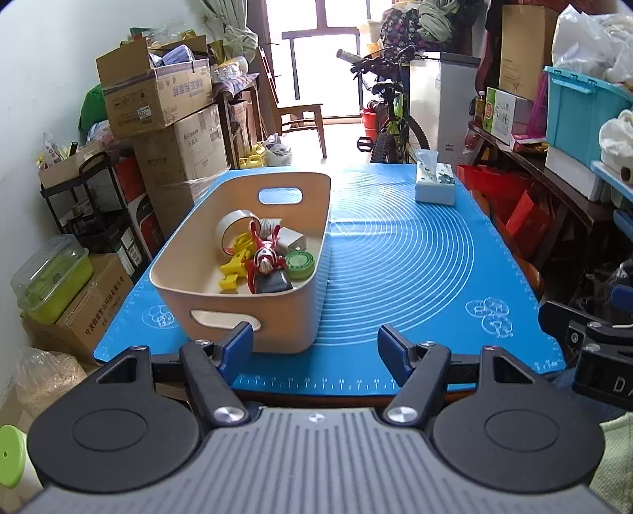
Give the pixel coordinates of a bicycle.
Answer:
[390,119]

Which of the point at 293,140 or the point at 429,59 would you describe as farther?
the point at 293,140

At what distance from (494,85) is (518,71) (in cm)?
25.8

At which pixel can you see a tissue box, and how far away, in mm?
(435,184), 583 mm

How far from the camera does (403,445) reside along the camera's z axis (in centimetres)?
4.8

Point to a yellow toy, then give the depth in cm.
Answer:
(237, 265), 44.3 cm

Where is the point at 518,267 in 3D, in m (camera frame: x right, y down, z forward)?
(0.347, 0.015, 0.428)

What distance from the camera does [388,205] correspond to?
0.62m

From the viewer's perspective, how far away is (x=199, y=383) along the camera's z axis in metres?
0.07

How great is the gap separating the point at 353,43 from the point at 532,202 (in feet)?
9.19

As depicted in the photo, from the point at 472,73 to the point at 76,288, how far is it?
205.1cm

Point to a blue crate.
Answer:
(582, 107)

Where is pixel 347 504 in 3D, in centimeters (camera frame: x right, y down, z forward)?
(0.5, 4.0, 3.5)

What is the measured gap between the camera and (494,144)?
1.01m

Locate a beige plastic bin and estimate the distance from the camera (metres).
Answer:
(277, 316), 0.286 metres

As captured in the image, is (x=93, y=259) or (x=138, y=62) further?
(x=93, y=259)

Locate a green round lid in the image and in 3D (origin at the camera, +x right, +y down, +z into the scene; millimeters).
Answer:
(300, 266), at (-27, 11, 445)

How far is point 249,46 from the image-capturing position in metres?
1.57

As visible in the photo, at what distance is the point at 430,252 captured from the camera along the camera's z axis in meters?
0.48

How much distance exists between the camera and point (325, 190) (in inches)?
19.22

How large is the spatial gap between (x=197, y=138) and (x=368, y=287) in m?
1.05

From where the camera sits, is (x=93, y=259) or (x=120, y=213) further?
(x=120, y=213)

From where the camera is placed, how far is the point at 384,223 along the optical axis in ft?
1.84
